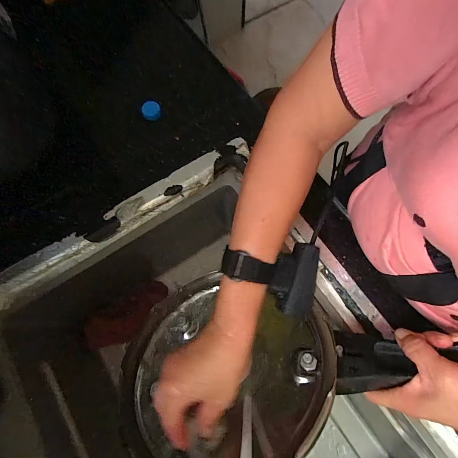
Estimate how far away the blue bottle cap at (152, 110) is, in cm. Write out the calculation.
Edge pixels: (151, 100), (151, 121)
True size ≈ 3.3 cm
Apparent size = 121 - 100 = 21 px
Focal length ≈ 270 px
Distance = focal length × true size / apparent size = 270 × 3.3 / 21 = 42.4 cm
